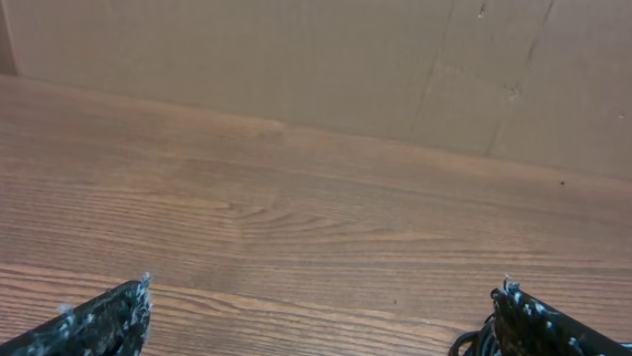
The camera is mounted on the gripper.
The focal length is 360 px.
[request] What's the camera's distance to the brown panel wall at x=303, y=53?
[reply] 567mm
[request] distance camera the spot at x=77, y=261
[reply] 303mm
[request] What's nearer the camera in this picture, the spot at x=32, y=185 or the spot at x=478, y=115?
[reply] the spot at x=32, y=185
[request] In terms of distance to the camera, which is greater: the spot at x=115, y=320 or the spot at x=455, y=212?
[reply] the spot at x=455, y=212
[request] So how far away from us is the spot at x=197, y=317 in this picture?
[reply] 275mm
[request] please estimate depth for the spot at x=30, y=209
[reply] 346mm
